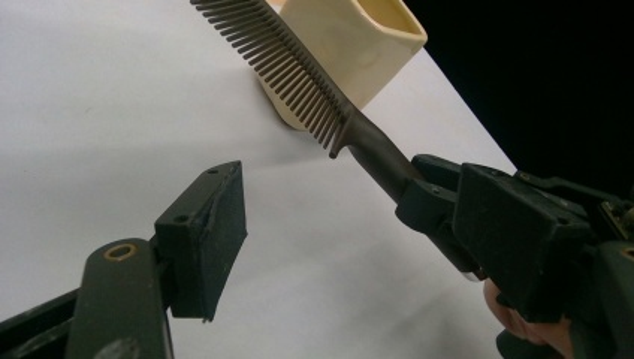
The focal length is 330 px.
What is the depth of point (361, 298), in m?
0.227
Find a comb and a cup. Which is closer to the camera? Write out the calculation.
Comb: pixel (247, 21), depth ≈ 14.0 cm
Cup: pixel (362, 35), depth ≈ 20.2 cm
Comparison: 14.0 < 20.2
Answer: comb
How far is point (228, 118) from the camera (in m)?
0.247
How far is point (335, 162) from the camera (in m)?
0.289
